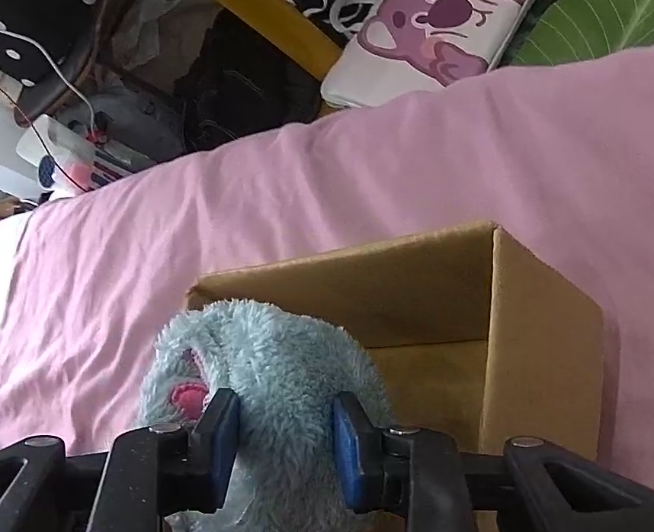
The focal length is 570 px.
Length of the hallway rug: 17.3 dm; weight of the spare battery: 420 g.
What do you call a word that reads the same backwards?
A palindrome.
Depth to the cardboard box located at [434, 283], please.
0.192 metres
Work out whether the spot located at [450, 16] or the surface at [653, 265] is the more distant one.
the spot located at [450, 16]
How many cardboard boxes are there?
There is one cardboard box.
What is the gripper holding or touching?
The gripper has a fluffy light blue plush between its jaws.
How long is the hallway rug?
The hallway rug is 17.3 dm long.
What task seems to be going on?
Moving a plush toy into or out of a box.
